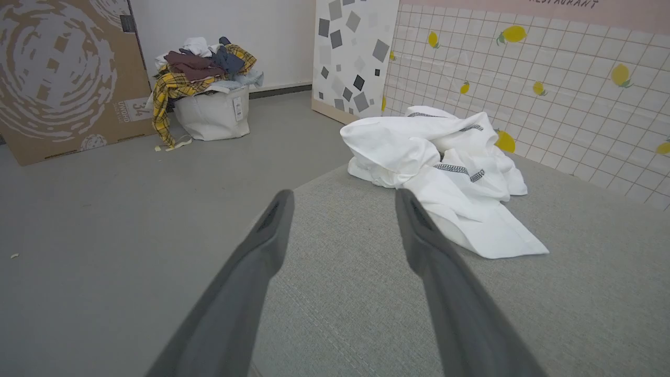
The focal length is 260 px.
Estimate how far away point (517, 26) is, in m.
0.804
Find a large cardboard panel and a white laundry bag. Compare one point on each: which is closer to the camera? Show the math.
Large cardboard panel: at (62, 78), depth ≈ 95.9 cm
White laundry bag: at (212, 112), depth ≈ 119.1 cm
Comparison: 95.9 < 119.1
Answer: large cardboard panel
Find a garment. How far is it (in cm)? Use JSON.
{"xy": [445, 173], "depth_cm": 32.7}
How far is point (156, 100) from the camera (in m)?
1.062
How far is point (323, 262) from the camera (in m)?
0.274
